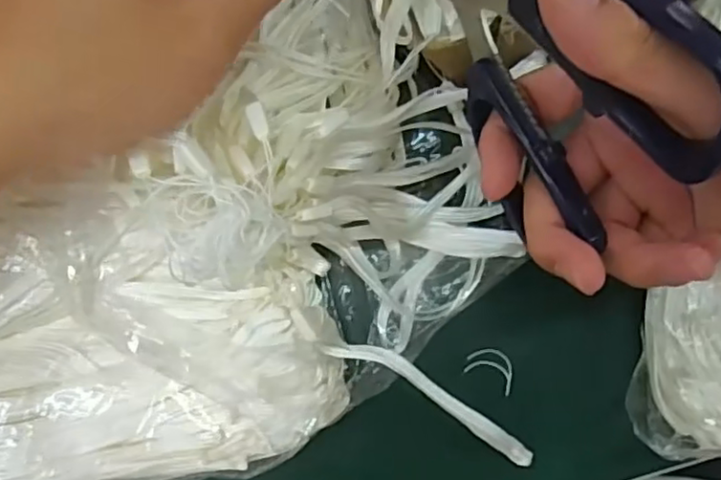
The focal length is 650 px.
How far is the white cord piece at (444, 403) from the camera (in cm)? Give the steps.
Endpoints: (329, 346), (532, 462)
Real span: about 9.2 cm
Span in pixels = sqrt((532 - 329)^2 + (462 - 346)^2) = 234 px
Distance from the camera = focal length * real span / span in pixels = 650 * 9.2 / 234 = 25.6 cm
